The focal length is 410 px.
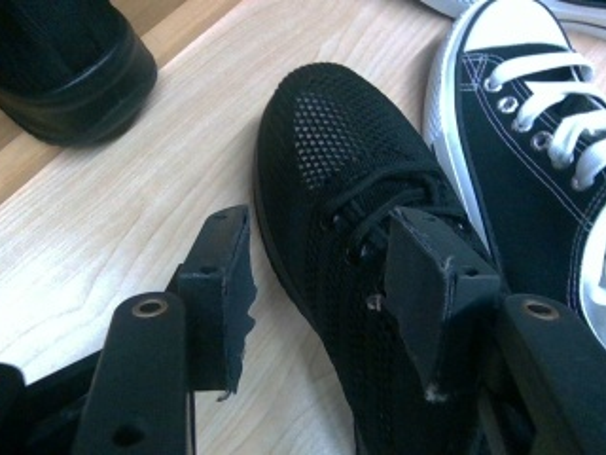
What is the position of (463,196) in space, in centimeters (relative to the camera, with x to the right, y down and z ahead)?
(8.6, -1.7, 22.5)

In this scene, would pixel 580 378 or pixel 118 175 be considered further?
pixel 118 175

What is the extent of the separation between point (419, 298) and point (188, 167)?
0.190 m

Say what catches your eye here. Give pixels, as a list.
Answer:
- black mesh shoe (355,236)

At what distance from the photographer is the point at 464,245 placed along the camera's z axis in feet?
0.287

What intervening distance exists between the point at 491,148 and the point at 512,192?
1.08 inches

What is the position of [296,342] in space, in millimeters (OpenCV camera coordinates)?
(-4, 61, 218)

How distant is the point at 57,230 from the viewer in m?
0.228

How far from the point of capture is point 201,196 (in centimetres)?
24.1

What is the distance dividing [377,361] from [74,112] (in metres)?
0.191

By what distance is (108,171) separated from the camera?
24.2cm

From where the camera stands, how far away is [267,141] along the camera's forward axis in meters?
0.210

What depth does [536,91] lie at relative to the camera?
216mm

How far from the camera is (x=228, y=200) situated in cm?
24.1

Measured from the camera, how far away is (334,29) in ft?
0.946

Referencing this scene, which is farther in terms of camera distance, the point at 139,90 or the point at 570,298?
the point at 139,90

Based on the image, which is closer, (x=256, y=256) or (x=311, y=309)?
(x=311, y=309)

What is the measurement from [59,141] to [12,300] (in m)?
0.091
